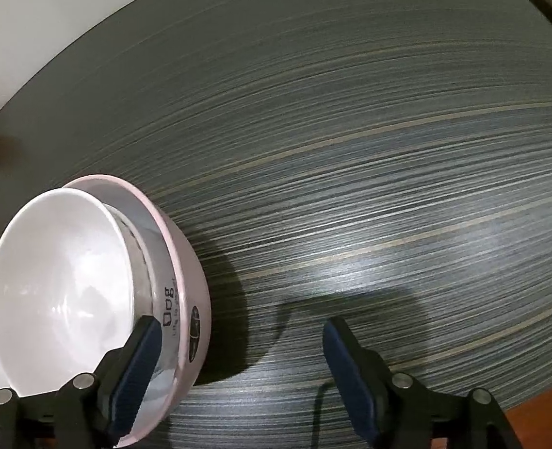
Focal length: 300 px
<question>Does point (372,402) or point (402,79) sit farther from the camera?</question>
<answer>point (402,79)</answer>
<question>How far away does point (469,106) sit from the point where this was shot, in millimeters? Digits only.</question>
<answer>176</answer>
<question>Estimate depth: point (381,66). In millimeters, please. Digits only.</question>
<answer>201</answer>
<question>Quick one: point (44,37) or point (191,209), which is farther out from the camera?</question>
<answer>point (44,37)</answer>
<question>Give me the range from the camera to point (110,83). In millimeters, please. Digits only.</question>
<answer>282</answer>
